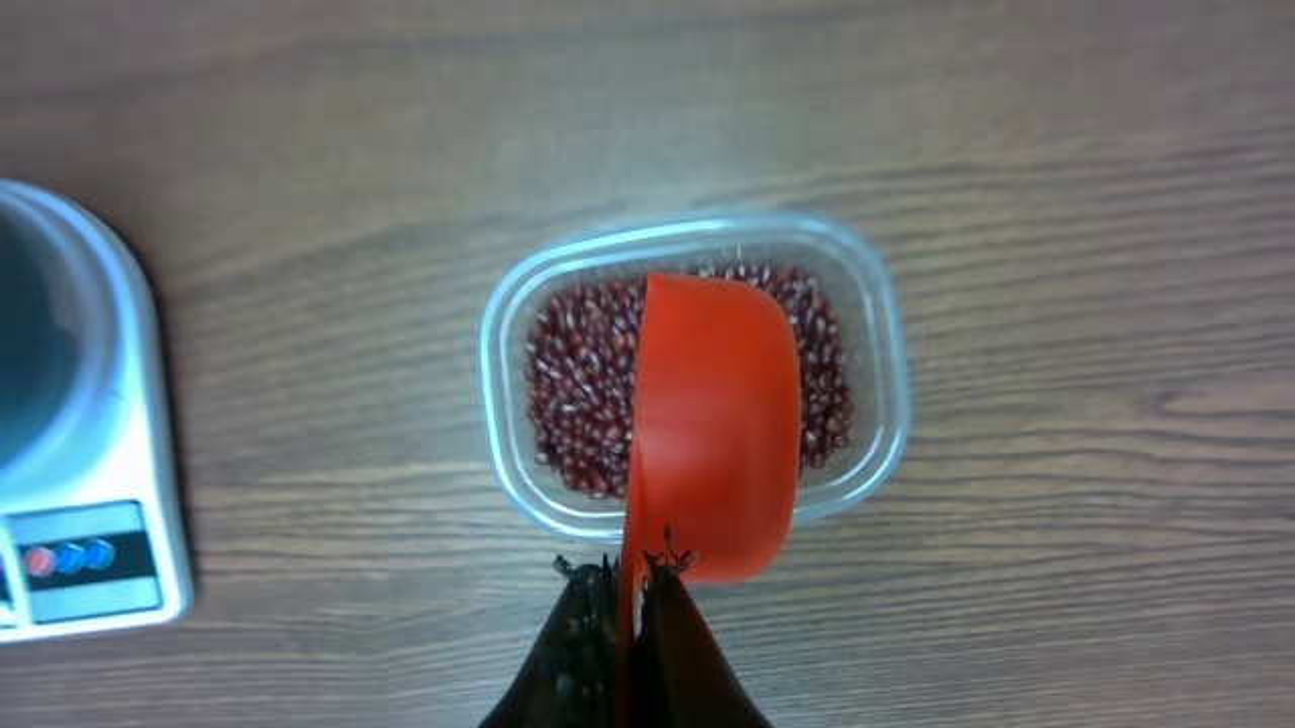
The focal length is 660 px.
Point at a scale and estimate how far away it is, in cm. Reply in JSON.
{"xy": [92, 534], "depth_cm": 30.8}
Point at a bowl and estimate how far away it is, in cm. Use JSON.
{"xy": [794, 239], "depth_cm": 24.6}
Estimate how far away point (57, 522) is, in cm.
30.8
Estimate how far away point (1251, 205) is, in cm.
30.5
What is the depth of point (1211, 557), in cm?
30.2
